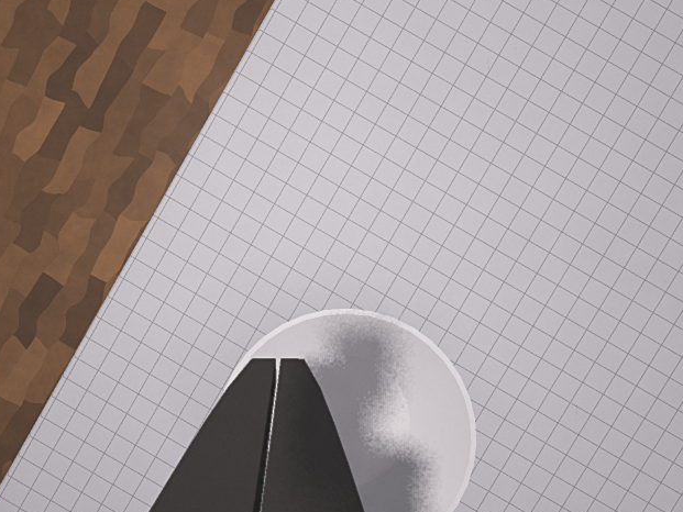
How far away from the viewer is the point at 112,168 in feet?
2.792

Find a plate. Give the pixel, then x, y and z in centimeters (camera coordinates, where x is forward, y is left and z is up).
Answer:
[385,408], at (23.6, -2.6, -9.5)

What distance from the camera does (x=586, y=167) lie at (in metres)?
0.245

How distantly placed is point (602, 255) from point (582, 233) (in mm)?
19

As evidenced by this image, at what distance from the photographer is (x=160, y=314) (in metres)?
0.231

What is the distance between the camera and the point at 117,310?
229mm

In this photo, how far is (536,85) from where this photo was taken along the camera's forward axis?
24.2 centimetres

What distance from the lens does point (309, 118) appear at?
0.234 metres

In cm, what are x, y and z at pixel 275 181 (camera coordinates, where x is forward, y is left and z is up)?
(23.4, 4.3, 4.7)

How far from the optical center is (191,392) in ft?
0.765

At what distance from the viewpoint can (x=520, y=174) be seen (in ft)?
0.796

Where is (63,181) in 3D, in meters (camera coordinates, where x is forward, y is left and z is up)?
(0.844, 0.668, 0.177)

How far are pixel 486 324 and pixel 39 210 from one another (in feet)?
3.362

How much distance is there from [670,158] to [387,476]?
0.264 meters

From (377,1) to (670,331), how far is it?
275 mm
